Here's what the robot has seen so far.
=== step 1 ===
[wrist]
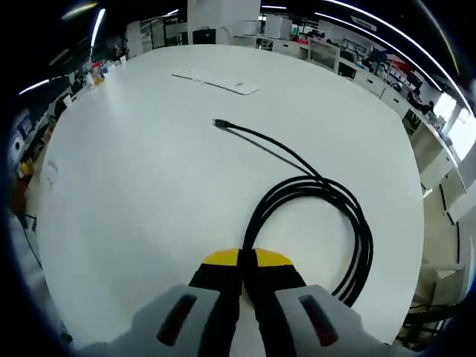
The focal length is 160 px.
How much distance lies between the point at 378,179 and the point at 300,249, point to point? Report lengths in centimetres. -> 18.8 cm.
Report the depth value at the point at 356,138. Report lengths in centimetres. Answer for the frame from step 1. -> 24.7 cm.
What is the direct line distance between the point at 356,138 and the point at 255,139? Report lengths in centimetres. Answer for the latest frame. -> 20.9 cm.
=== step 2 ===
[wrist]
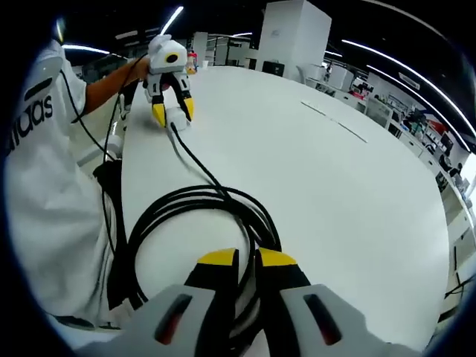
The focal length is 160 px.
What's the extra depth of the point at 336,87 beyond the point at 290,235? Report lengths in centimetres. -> 168.3 cm.
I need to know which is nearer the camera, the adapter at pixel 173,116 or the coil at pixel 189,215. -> The coil.
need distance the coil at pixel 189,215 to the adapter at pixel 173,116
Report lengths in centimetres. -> 19.4 cm.
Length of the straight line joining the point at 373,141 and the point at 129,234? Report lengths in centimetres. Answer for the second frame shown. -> 66.0 cm.
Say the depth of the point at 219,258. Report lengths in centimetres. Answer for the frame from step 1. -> 9.3 cm.
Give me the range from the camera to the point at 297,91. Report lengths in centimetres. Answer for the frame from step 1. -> 33.0 cm.
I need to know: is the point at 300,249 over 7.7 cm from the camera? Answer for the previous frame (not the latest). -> Yes.
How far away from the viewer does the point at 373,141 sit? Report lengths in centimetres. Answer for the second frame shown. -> 40.2 cm.
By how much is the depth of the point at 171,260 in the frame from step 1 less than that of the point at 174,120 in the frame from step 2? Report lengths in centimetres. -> 12.5 cm.
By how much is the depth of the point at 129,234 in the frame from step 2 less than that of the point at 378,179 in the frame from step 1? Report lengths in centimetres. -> 7.2 cm.
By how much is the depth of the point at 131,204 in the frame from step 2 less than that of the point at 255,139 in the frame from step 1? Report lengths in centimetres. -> 7.1 cm.
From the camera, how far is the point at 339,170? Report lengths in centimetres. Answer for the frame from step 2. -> 23.9 cm.
